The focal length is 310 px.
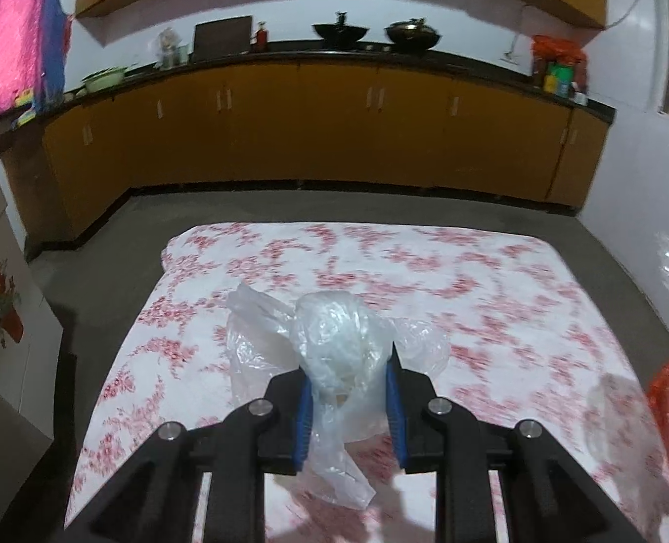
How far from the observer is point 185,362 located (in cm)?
23.6

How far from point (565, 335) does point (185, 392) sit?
1.242 ft

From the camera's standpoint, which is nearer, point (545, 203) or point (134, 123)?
point (134, 123)

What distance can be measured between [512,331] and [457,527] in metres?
0.28

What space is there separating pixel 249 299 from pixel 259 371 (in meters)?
0.03

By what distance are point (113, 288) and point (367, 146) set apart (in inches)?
53.50

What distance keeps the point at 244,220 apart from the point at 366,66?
3.099 feet

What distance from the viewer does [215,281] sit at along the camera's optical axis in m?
0.32

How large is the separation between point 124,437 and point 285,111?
149.4 cm

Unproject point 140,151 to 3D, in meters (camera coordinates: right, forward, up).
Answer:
(-1.161, 1.431, 0.712)

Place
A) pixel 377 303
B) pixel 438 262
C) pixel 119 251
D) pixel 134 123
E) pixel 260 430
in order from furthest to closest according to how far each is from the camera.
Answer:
1. pixel 134 123
2. pixel 119 251
3. pixel 438 262
4. pixel 377 303
5. pixel 260 430

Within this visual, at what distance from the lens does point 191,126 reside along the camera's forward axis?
136.8 cm

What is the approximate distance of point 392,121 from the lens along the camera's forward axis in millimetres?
1367

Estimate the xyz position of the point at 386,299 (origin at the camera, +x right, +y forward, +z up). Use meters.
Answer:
(0.052, 0.301, -0.028)

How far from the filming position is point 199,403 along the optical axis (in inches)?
8.15

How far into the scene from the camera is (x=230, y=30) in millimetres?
1402

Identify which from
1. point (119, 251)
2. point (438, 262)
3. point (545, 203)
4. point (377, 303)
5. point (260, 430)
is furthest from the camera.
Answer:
point (545, 203)

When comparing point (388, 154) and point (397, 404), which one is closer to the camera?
point (397, 404)

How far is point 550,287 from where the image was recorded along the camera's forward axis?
0.32 m

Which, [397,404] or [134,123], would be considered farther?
[134,123]

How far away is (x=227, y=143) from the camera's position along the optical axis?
56.82 inches

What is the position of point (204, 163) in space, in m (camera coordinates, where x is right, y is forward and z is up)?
(-0.729, 1.510, 0.602)

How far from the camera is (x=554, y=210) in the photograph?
5.478 feet
